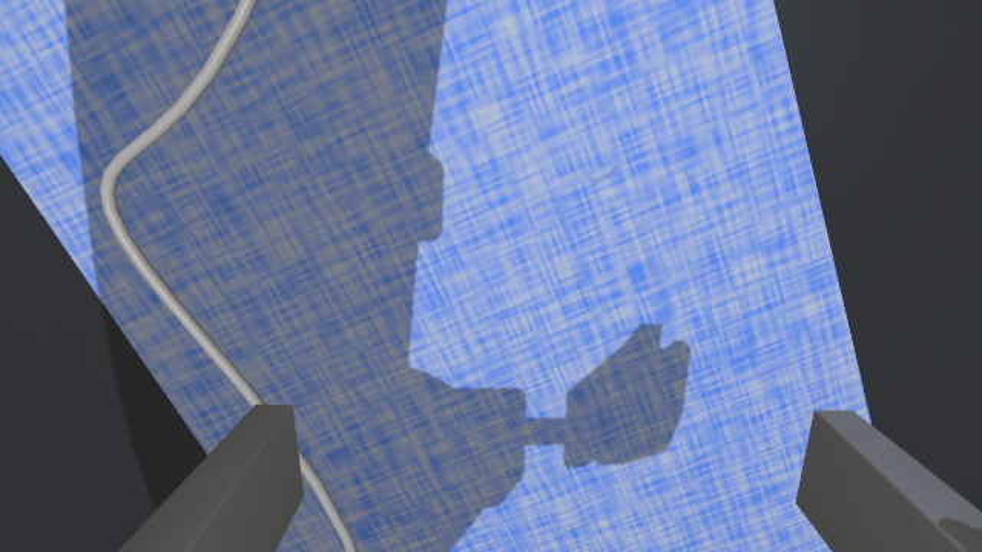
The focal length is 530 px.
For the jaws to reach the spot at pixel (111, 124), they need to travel 13.3 cm to the left, 6.3 cm up and 7.8 cm forward.
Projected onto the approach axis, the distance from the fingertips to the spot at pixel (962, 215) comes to 9.2 cm.
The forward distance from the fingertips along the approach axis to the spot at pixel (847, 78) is 8.9 cm.
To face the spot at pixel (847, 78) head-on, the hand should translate 10.0 cm to the right and 7.7 cm up.
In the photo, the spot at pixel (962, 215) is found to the right of the gripper.
